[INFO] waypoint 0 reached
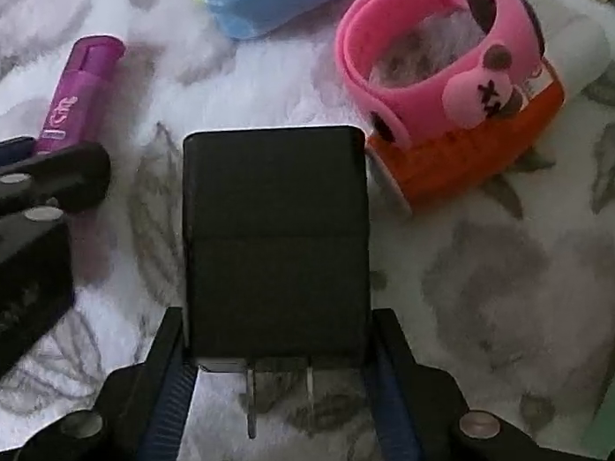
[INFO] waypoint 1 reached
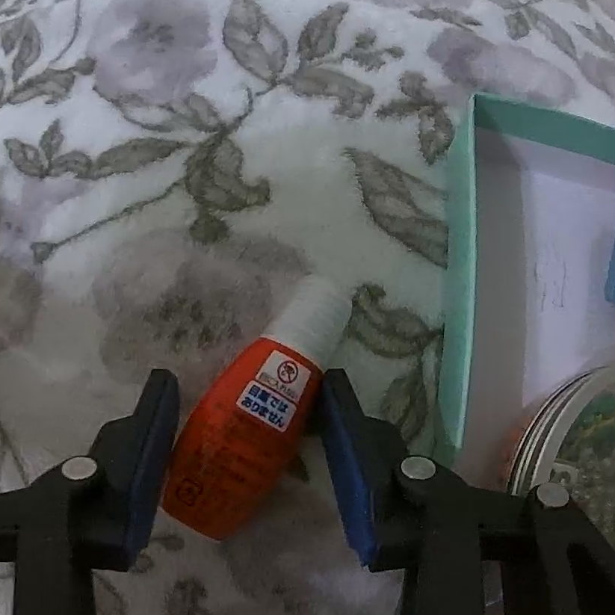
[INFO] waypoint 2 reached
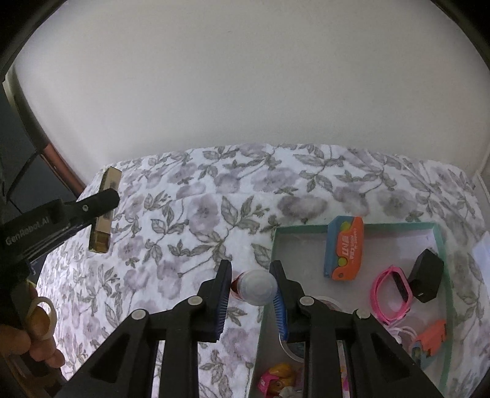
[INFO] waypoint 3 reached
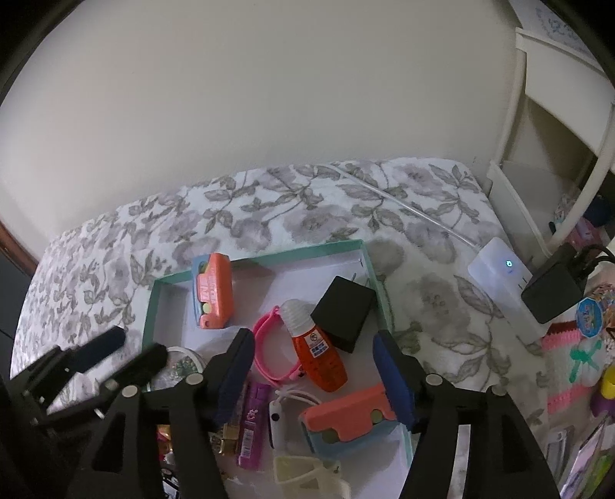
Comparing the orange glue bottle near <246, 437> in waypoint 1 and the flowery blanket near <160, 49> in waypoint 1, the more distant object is the flowery blanket.
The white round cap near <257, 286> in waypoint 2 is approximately 2.1 cm in width.
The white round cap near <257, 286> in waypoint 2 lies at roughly 9.1 cm from the camera.
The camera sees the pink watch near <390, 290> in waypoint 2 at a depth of 16.0 cm.
